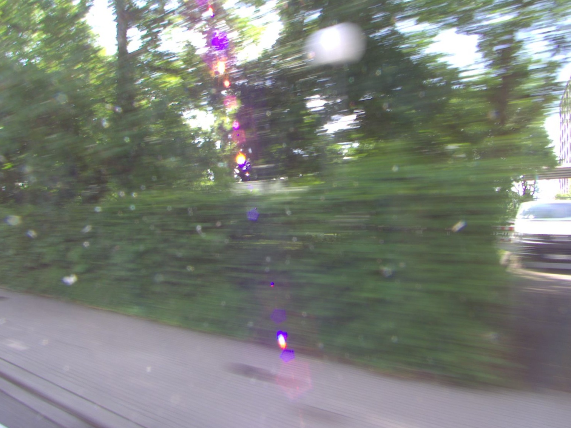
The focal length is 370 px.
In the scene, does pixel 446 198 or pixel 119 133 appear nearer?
pixel 446 198

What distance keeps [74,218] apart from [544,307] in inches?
337

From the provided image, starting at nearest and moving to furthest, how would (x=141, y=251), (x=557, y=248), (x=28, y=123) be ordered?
(x=141, y=251) < (x=28, y=123) < (x=557, y=248)

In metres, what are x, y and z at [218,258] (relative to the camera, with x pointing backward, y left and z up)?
(-5.18, 0.95, -0.61)

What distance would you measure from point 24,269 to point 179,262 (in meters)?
5.28

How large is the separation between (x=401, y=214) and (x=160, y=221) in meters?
3.59

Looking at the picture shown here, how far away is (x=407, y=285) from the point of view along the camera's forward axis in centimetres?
383

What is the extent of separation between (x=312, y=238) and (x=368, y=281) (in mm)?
733

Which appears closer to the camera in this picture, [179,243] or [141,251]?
[179,243]

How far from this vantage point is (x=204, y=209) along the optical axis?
17.4 feet

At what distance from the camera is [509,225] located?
3442mm

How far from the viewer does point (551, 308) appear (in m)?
6.18

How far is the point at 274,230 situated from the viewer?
4.51 m

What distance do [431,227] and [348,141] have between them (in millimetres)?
7498

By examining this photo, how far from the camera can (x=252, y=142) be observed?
9.39 metres

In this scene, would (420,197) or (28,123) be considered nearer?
(420,197)

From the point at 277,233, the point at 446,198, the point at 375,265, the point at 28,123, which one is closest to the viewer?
the point at 446,198

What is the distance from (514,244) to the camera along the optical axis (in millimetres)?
4055

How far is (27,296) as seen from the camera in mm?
7325

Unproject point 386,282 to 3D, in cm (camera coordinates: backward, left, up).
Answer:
(-381, -101, -66)

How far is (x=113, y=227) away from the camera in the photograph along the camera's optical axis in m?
6.22

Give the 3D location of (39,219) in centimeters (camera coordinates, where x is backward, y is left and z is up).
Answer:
(-780, 543, -12)

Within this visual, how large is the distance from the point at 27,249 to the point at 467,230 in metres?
8.84
